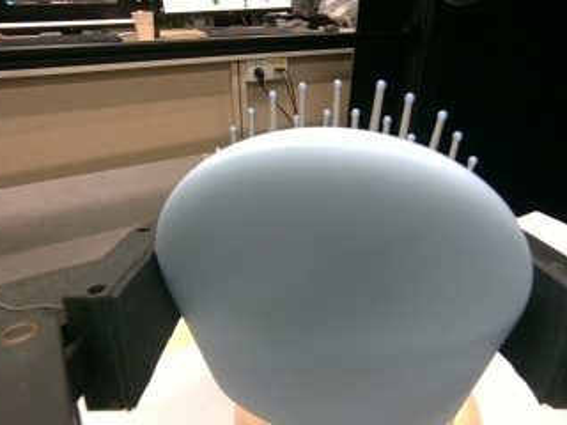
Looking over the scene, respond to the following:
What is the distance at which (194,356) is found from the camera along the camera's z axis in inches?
11.70

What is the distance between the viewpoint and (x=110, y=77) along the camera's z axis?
1.350 m

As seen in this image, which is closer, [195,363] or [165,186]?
[195,363]

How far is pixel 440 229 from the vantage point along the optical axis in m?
0.066

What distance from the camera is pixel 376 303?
0.071 meters

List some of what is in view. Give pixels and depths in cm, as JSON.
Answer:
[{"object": "pale blue brush", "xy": [342, 273], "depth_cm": 7.0}]

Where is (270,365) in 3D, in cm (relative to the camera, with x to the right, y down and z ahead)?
(-0.3, 3.2, 7.9)

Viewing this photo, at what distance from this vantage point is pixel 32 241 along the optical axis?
1667 mm

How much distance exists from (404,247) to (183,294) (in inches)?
1.82

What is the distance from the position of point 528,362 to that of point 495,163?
1.245m

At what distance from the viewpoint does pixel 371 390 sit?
7.8cm

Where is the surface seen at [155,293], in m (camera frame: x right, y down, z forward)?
(-0.027, 0.017, 0.081)

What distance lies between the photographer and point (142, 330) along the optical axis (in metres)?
0.076

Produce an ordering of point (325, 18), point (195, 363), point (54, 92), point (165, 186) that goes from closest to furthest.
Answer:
point (195, 363) < point (54, 92) < point (325, 18) < point (165, 186)

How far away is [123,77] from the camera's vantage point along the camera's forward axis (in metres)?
1.367

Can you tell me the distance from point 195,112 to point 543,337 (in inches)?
62.34

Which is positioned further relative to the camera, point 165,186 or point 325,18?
point 165,186

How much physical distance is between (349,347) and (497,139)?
4.119ft
